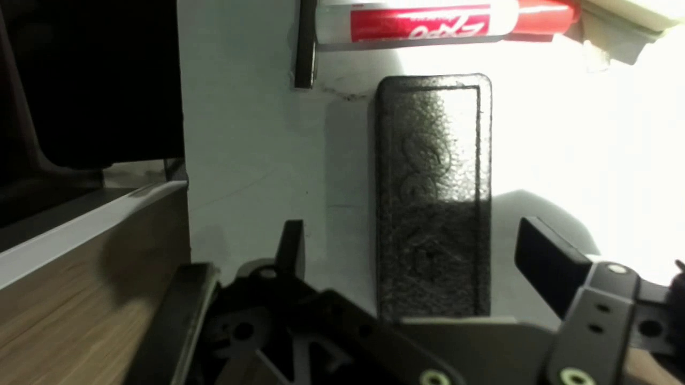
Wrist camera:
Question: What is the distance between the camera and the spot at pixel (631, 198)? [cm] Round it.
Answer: 19cm

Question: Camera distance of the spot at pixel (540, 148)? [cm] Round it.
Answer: 20cm

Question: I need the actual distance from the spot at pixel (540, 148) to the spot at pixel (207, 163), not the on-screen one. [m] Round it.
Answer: 0.18m

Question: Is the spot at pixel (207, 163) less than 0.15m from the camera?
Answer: Nope

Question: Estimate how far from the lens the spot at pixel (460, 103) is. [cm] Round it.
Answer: 19cm

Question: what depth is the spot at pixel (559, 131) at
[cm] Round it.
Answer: 19cm

